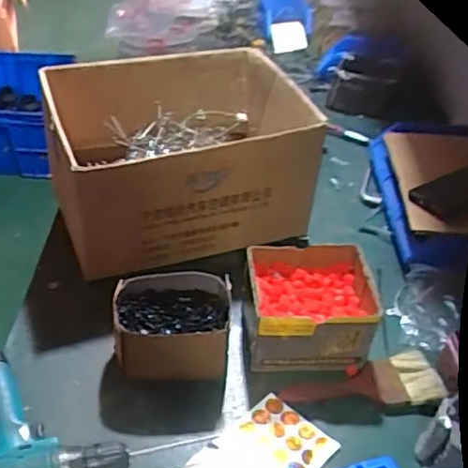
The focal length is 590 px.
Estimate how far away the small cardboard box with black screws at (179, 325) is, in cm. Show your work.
Opposite edges: (113, 325), (228, 325)
Actual size across the line of sight ≈ 14.8 cm
Size in the image = 228 − 113 = 115 px
Depth = focal length × actual size ÷ size in the image = 590 × 14.8 ÷ 115 = 75.9 cm
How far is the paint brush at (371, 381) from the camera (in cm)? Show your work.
Opposite edges: (278, 394), (445, 386)
Actual size across the line of sight ≈ 20.8 cm
Size in the image = √((445 − 278)² + (394 − 386)²) = 167 px
Depth = focal length × actual size ÷ size in the image = 590 × 20.8 ÷ 167 = 73.5 cm
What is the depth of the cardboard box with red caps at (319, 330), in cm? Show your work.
Opposite edges: (245, 311), (382, 311)
Actual size across the line of sight ≈ 17.9 cm
Size in the image = 382 − 245 = 137 px
Depth = focal length × actual size ÷ size in the image = 590 × 17.9 ÷ 137 = 77.1 cm
